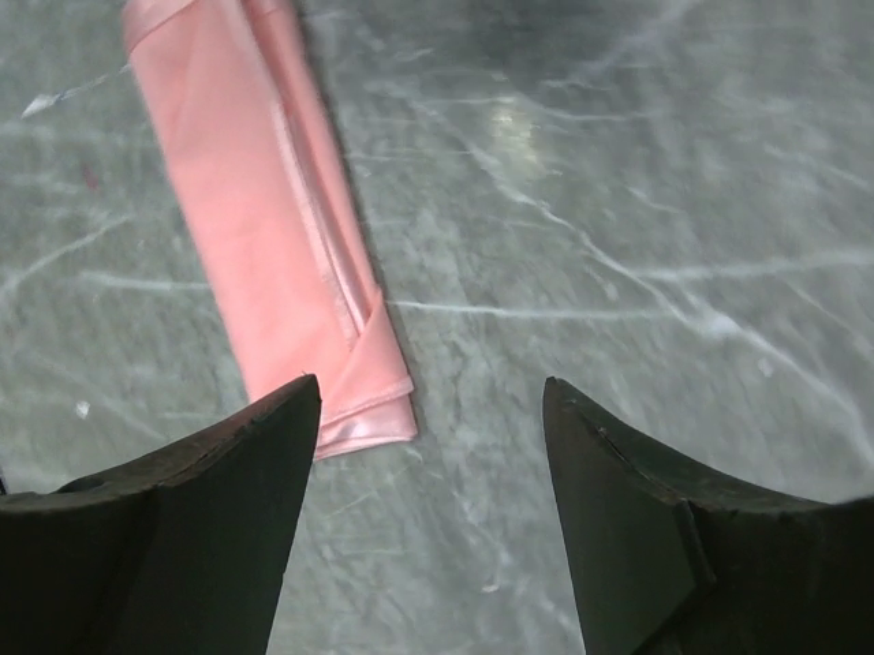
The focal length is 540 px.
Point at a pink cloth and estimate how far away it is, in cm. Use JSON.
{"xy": [220, 64], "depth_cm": 25.7}
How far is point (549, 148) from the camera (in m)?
0.267
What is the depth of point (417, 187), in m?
0.279
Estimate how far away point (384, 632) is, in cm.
31.0
